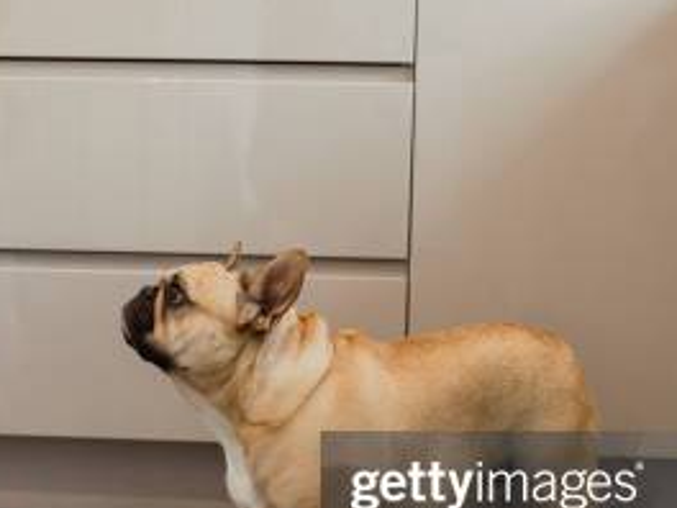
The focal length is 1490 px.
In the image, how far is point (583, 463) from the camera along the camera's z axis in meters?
2.11

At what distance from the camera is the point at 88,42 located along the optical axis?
2.49 meters

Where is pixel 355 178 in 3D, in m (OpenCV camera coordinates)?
(0.03, -0.13, 2.52)

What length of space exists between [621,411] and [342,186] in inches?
23.7

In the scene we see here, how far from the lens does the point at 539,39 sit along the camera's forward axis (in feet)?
8.20

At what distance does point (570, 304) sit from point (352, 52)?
0.55 m

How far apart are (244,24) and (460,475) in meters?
0.86

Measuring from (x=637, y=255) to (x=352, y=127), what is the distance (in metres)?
0.52

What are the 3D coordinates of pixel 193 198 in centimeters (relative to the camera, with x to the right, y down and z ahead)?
(-24, -9, 251)

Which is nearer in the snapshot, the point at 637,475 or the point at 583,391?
the point at 583,391

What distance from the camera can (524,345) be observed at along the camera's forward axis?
82.3 inches

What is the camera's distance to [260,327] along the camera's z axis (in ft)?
6.06

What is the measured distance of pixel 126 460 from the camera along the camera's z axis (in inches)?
103

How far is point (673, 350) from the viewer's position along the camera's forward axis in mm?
2539

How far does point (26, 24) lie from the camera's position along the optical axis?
8.15ft

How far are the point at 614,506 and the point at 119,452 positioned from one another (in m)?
0.86

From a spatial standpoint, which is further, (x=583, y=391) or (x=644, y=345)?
(x=644, y=345)

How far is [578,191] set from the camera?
2516 mm

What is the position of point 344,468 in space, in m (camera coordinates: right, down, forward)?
(0.01, 0.28, 1.91)

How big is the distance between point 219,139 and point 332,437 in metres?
0.76
